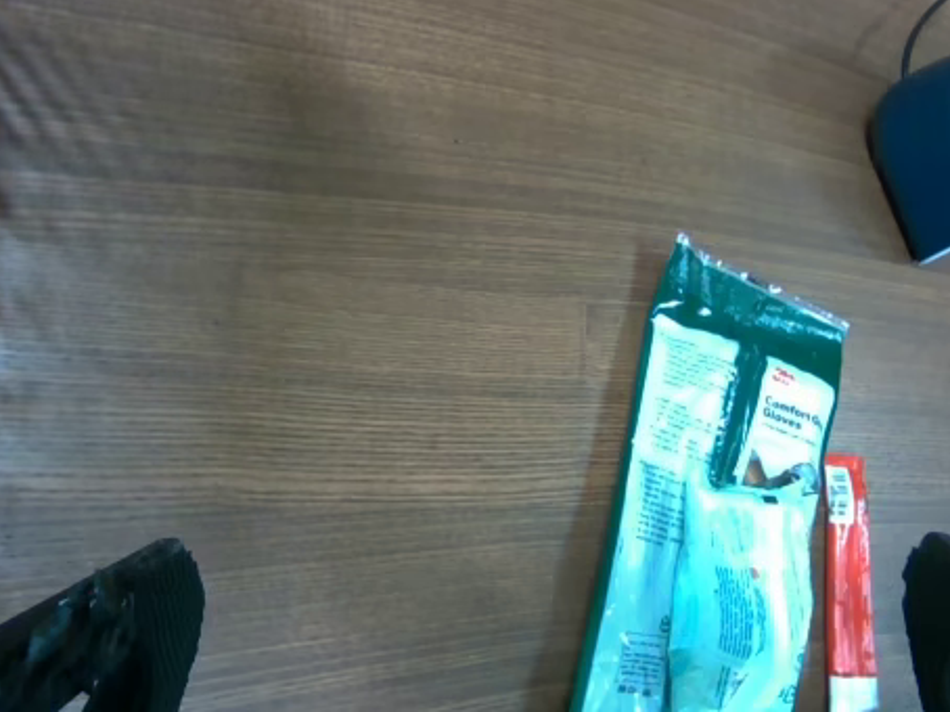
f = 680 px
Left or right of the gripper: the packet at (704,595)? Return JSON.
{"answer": "right"}

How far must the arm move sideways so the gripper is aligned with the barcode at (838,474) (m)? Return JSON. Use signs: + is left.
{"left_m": -0.166}

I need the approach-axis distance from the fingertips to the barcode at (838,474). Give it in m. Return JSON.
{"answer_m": 0.252}

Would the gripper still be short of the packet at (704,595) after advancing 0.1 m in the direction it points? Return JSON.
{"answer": true}

